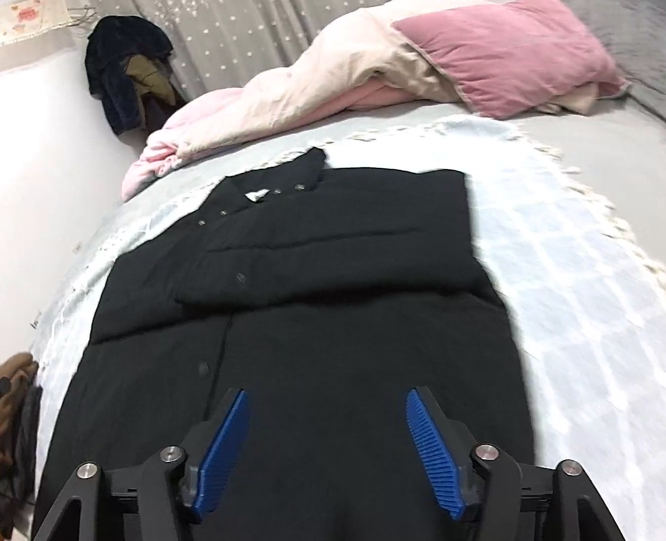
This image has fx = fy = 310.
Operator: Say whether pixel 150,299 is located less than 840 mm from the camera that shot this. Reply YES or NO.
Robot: YES
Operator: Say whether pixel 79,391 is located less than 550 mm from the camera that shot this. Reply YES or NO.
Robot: YES
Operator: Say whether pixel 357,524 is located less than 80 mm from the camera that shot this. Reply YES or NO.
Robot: NO
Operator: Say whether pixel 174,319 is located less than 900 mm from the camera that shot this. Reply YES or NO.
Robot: YES
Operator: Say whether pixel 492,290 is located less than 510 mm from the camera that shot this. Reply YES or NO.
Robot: YES
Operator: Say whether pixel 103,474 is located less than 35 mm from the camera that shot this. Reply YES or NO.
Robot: NO
